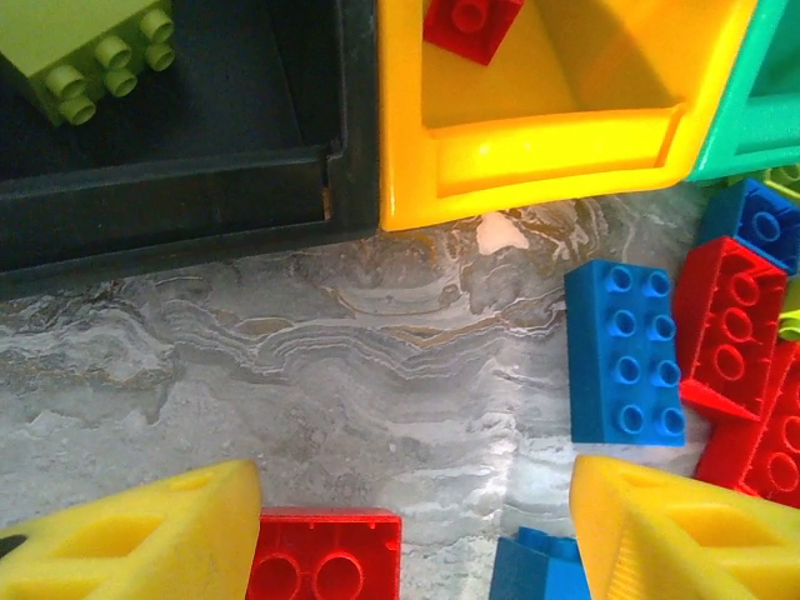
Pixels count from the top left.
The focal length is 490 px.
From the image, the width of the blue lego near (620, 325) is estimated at 0.036 m.
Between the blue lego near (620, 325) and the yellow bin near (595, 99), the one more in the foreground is the blue lego.
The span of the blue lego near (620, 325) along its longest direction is 0.061 m.
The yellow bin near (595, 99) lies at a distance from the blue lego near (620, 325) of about 0.099 m.
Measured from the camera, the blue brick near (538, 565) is 0.135 m away.
